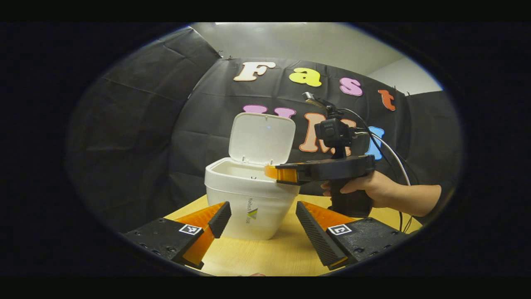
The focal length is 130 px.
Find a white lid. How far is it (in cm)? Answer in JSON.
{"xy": [262, 134], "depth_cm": 41.6}
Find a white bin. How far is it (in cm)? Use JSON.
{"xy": [260, 198], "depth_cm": 25.3}
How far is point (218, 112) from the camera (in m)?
0.822
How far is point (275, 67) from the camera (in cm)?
76.6
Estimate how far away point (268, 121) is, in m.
0.405
